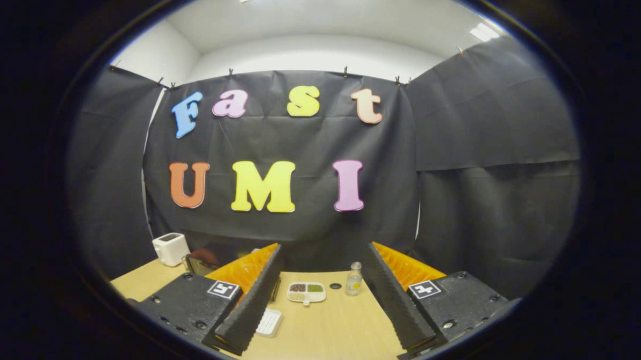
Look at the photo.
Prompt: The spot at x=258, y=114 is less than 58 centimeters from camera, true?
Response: no

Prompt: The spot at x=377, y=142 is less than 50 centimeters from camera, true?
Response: no

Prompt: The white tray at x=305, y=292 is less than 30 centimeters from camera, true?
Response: no

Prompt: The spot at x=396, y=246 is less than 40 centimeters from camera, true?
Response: no

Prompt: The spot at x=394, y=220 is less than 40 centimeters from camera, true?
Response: no

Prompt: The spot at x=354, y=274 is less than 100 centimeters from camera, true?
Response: yes

